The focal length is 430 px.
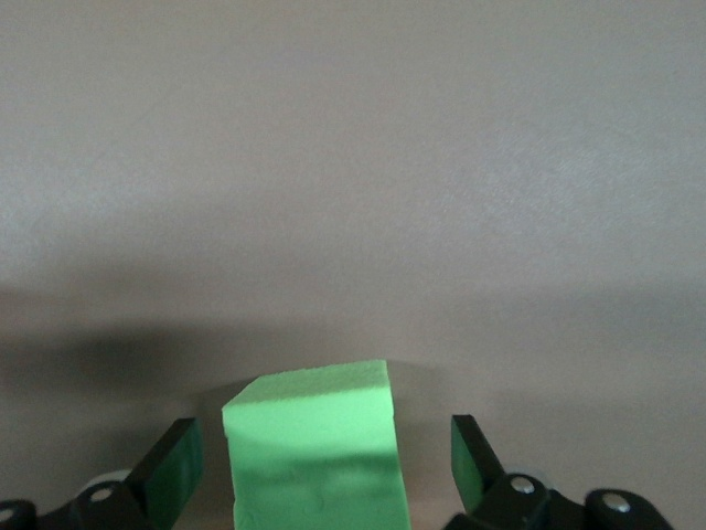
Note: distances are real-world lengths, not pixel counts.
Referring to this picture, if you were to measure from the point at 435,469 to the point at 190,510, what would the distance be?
0.12 meters

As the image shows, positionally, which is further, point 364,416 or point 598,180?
point 598,180

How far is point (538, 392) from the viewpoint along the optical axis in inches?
8.05

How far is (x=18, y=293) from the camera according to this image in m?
0.20

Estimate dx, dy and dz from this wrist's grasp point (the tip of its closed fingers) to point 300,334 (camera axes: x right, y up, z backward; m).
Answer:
(-0.015, 0.028, -0.038)

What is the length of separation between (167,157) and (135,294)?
6.8 cm

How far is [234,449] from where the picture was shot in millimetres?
140

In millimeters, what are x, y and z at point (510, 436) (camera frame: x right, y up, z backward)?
(74, -82, -204)

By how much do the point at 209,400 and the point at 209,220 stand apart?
3.37 inches

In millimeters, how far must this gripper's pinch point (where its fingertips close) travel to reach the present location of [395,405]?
49

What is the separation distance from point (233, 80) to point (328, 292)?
0.367 feet

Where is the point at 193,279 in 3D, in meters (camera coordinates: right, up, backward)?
(-0.077, -0.006, -0.203)

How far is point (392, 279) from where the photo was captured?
204 millimetres

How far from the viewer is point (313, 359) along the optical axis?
203mm

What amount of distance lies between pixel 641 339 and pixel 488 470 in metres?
0.14

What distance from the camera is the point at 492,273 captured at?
20.5 cm

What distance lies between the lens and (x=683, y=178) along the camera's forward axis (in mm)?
205

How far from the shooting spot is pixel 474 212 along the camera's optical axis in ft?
0.67

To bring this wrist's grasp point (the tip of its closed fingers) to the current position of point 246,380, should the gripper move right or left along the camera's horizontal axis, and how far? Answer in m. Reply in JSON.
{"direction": "left", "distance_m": 0.041}

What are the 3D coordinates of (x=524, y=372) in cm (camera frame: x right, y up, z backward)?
(8.1, -5.1, -20.5)

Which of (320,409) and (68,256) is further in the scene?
(68,256)

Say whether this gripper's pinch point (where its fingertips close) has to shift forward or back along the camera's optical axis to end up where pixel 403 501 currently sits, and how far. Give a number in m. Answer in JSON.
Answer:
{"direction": "back", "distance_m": 0.026}

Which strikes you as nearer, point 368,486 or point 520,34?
point 368,486

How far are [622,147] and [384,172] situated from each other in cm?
11.7

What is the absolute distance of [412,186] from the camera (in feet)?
0.67
